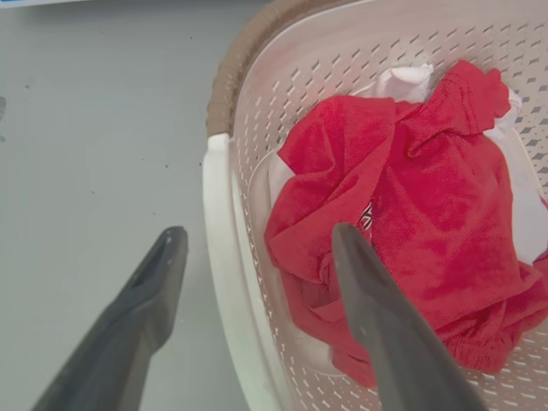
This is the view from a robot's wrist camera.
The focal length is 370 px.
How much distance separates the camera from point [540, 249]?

29.2 centimeters

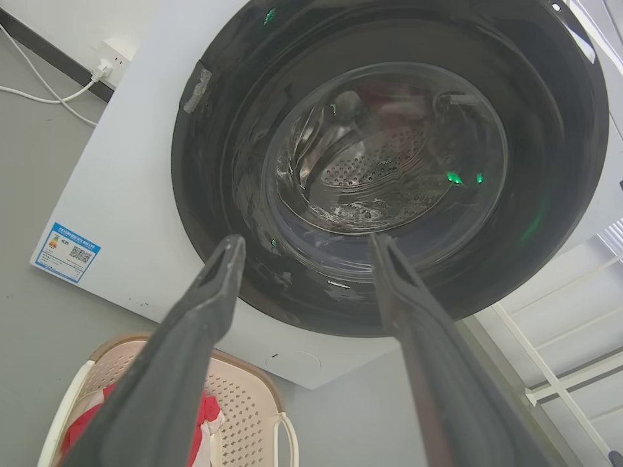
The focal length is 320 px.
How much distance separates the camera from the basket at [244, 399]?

55.7 centimeters

